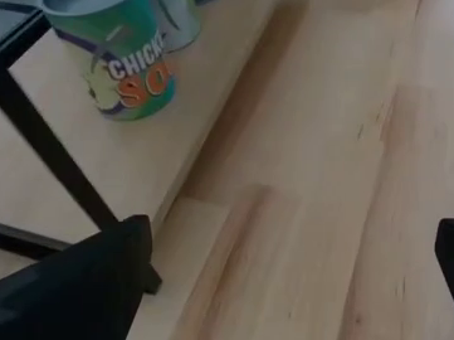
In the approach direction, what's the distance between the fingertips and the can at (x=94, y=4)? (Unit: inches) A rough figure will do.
Close to 7 inches.
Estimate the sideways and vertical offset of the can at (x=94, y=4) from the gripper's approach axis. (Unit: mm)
Move the gripper 117 millimetres left and 67 millimetres up.
